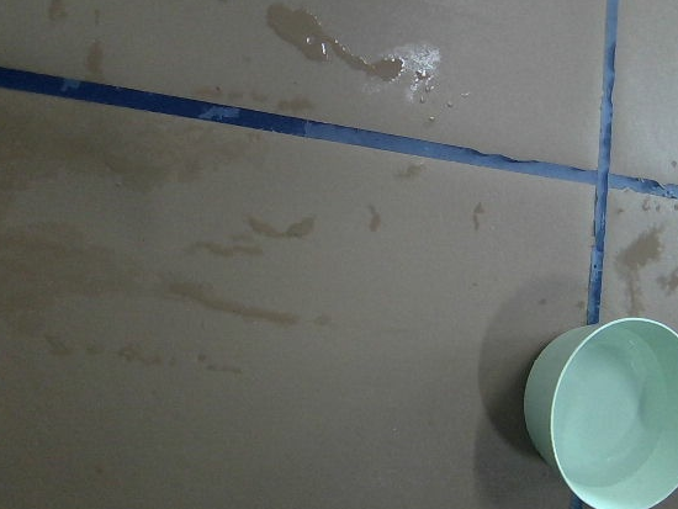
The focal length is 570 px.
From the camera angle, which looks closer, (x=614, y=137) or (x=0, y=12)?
(x=0, y=12)

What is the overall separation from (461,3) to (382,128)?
99 millimetres

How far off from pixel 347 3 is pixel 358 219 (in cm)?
12.7

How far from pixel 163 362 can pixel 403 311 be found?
140 mm

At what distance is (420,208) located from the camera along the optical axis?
0.350 m

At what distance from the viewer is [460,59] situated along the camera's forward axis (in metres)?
0.358

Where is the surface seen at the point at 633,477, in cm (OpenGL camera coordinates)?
(19.2, -14.6, -36.6)

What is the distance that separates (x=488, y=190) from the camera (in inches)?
14.31

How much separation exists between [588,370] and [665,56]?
9.21 inches

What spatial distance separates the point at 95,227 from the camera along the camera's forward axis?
298mm

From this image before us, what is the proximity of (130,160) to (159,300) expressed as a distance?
7.4 centimetres

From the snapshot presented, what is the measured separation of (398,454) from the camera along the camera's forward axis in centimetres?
34.6

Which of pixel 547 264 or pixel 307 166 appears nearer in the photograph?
pixel 307 166

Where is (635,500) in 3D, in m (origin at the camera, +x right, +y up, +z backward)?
(0.185, -0.154, -0.351)

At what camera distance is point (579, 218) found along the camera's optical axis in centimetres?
38.4

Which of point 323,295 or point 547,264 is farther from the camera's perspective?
point 547,264

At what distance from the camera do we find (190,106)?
12.27 inches

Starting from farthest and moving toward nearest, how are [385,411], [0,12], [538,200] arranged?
[538,200] → [385,411] → [0,12]

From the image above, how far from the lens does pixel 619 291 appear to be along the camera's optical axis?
0.393 meters

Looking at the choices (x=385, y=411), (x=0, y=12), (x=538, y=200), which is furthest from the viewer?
(x=538, y=200)

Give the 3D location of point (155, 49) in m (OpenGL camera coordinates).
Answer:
(-0.096, 0.108, -0.307)

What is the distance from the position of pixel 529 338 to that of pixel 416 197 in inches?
4.76

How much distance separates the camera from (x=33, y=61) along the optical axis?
0.290 metres
